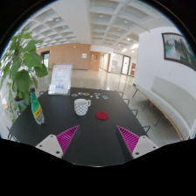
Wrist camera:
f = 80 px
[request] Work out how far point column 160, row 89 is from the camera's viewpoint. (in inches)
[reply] 58.9 inches
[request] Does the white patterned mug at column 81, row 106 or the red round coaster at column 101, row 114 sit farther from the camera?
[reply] the red round coaster
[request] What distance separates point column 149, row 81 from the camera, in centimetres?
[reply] 239.6 centimetres
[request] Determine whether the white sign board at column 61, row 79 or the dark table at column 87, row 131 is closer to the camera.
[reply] the dark table
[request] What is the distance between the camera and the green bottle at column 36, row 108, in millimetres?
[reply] 283 millimetres
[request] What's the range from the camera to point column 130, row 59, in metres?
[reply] 6.870 metres
